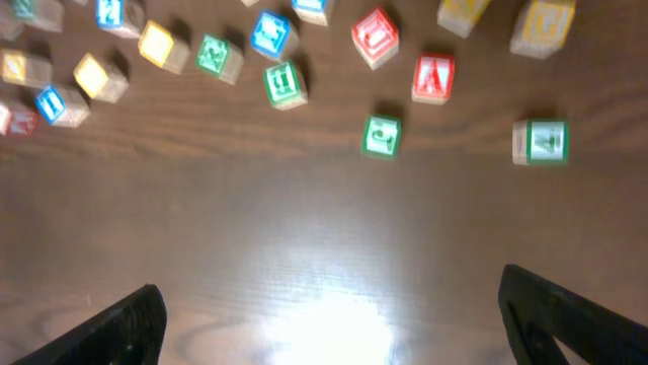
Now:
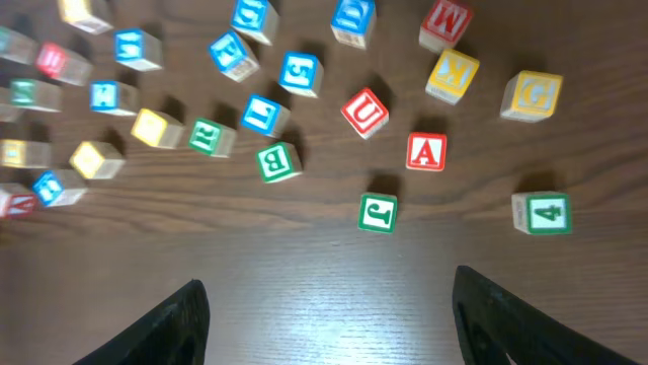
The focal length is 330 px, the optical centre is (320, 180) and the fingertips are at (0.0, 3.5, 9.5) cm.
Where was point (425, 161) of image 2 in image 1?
[431, 89]
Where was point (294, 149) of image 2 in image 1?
[301, 76]
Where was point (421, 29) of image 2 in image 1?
out of view
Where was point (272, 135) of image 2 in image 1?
[281, 60]
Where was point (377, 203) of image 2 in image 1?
[381, 129]
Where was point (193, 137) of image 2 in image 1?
[201, 56]
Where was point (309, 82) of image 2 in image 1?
[321, 5]
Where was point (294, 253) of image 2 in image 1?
[296, 182]
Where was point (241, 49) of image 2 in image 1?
out of view
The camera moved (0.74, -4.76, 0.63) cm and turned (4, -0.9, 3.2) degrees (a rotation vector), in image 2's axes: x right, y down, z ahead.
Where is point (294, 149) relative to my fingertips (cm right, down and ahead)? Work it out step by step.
In image 1: (301, 76)
Lens distortion: small
Without the rotation = (301, 76) rotated by (-4, 0.9, -3.2) degrees = (301, 102)
Shift in y = 102 - 149 = -47 px
Pixels from centre = 102 - 180 = -78 px
Depth = (focal length * move down - pixels from centre * move ahead) / shift = (330 * (-4.76) - (-78) * 0.63) / (-47) = (-1570.8 - (-49.14)) / (-47) = -1521.66 / (-47) = 32.4 cm
Right of the camera = (x - centre x) * depth / focal length = (294 - 320) * 32.4 / 330 = -2.6 cm
Down from the camera = (y - centre y) * depth / focal length = (149 - 180) * 32.4 / 330 = -3.0 cm
From the fingertips = (right, down, depth) - fingertips = (-2.6, -3.0, 32.4) - (0.0, 3.5, 9.5) = (-2.6, -6.5, 22.9) cm
If I closed now, would that point be between the fingertips? no
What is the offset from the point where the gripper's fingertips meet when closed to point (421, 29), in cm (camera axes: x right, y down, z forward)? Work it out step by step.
In image 1: out of view, so can't triangulate
Depth by eye ~ 27.2 cm
Right of the camera = (x - centre x) * depth / focal length = (421 - 320) * 27.2 / 330 = 8.3 cm
Down from the camera = (y - centre y) * depth / focal length = (29 - 180) * 27.2 / 330 = -12.4 cm
From the fingertips = (right, down, depth) - fingertips = (8.3, -12.4, 27.2) - (0.0, 3.5, 9.5) = (8.3, -15.9, 17.7) cm
If I closed now, would that point be between the fingertips? no
